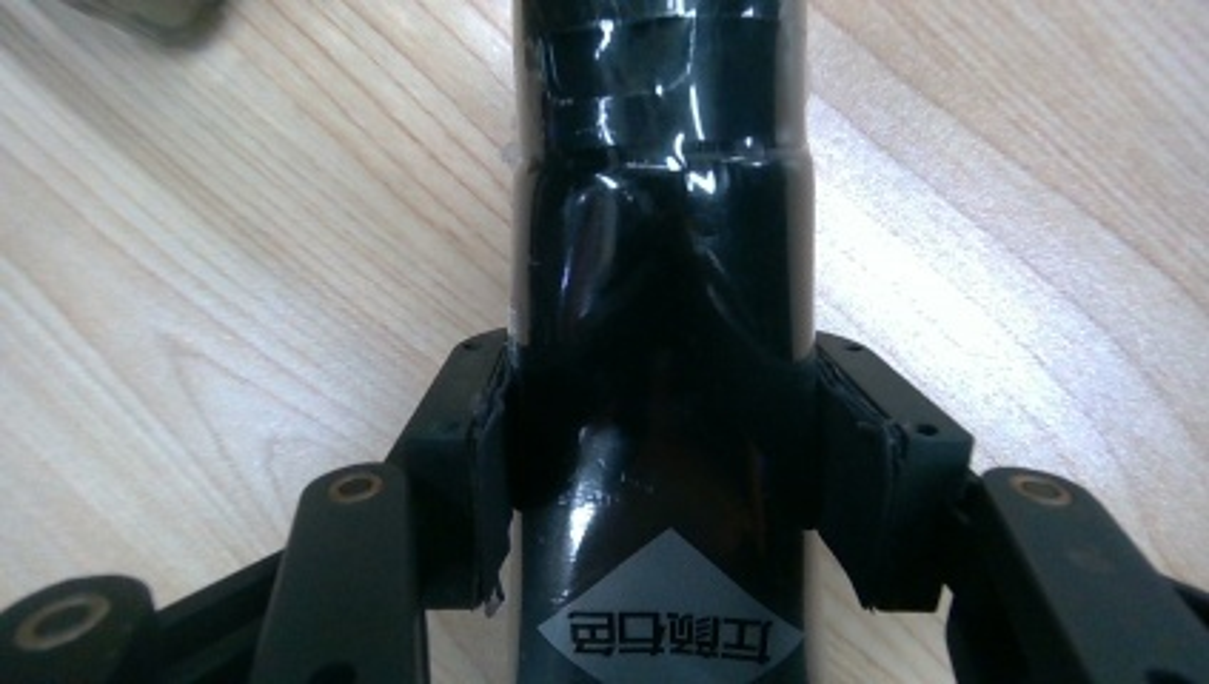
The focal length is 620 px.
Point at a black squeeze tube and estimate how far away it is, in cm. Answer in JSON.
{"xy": [660, 346], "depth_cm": 7.3}
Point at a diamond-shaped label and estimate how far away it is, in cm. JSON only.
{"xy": [665, 625], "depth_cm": 7.6}
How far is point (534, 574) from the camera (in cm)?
7.9
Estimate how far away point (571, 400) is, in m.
0.076
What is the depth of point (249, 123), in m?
0.124
